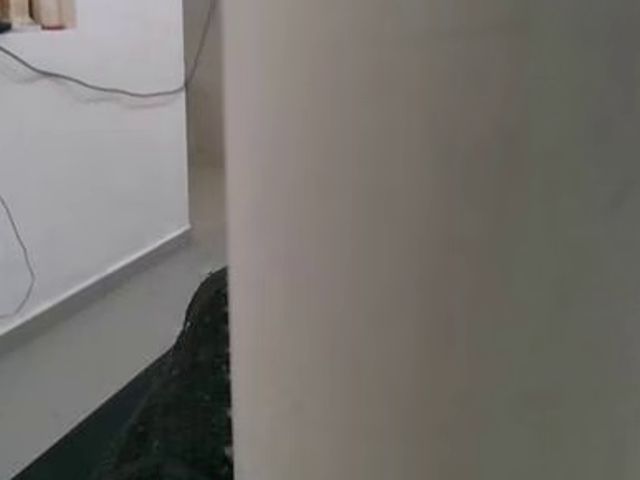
> Quick one: how much further out is the spot at pixel 184,366 than the spot at pixel 491,300?
0.9 inches
> Does the spot at pixel 425,65 or the spot at pixel 176,378 sit farther from the camera?
the spot at pixel 176,378
> Can you estimate how far the spot at pixel 425,65 is from the spot at pixel 184,366?
1.7 inches
> I'd like the distance from the camera to the spot at pixel 200,446.
2.7 inches
> What distance separates the spot at pixel 447,465 from the camera?
2.3 inches
